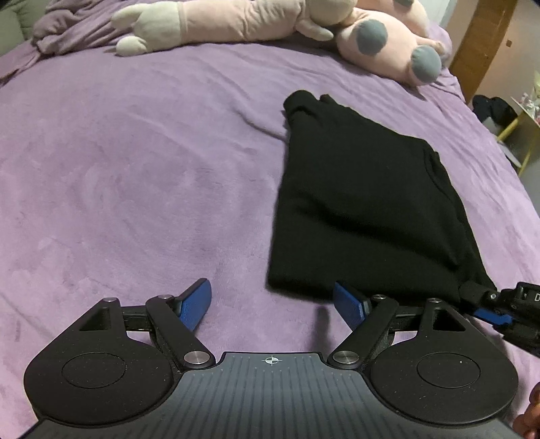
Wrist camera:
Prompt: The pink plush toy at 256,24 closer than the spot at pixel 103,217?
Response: no

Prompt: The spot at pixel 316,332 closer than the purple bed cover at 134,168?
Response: yes

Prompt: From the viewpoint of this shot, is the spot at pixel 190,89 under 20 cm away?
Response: no

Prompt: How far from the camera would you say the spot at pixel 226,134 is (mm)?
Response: The spot at pixel 226,134 sits about 273 mm away.

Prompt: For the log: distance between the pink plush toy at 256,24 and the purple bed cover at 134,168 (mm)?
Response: About 526 mm apart.

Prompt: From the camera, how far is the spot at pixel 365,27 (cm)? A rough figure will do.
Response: 42 cm, roughly.

